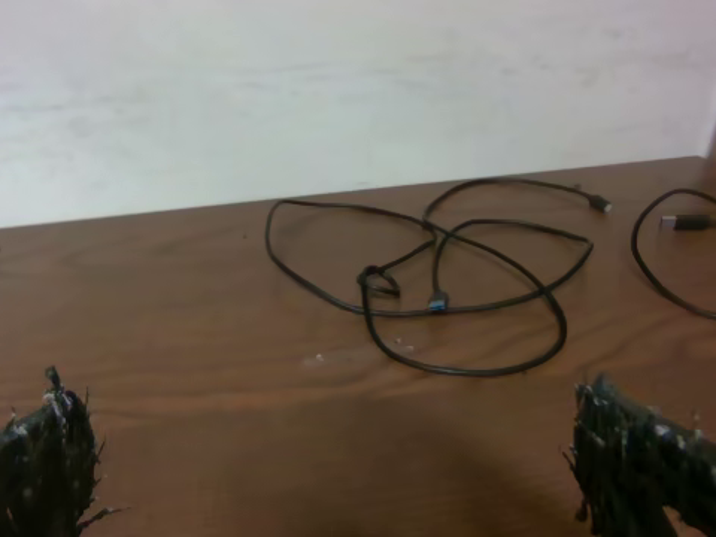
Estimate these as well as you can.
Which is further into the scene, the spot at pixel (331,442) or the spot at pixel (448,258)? Looks like the spot at pixel (448,258).
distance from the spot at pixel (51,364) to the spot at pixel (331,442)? Close to 0.234 m.
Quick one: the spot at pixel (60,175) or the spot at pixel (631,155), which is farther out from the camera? That would be the spot at pixel (631,155).
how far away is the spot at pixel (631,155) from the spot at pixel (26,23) Roughly 0.730 m.
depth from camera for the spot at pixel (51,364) Close to 0.358 m.
